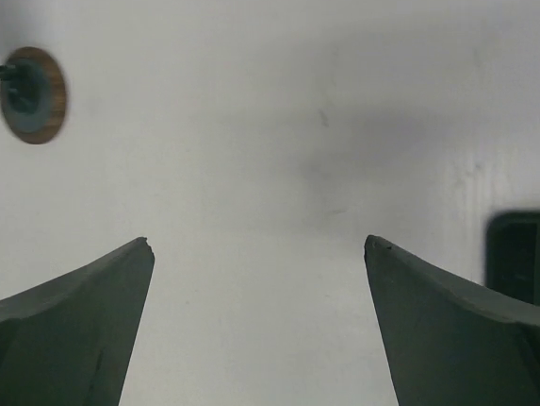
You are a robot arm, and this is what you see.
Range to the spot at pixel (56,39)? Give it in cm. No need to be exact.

34 cm

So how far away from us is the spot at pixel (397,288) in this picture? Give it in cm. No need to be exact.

12 cm

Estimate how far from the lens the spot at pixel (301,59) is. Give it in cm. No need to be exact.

26 cm

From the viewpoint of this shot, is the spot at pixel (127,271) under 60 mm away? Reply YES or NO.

NO

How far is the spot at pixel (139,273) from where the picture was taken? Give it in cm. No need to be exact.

13 cm

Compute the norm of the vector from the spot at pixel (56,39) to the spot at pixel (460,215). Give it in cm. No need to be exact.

38 cm

